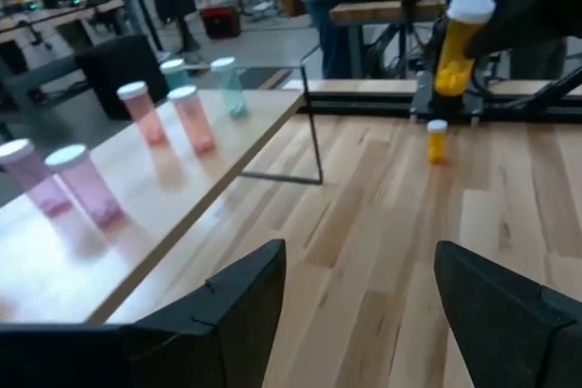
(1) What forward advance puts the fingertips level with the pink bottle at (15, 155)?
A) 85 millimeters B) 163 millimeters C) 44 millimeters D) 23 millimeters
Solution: B
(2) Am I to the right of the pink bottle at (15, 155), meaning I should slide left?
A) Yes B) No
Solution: A
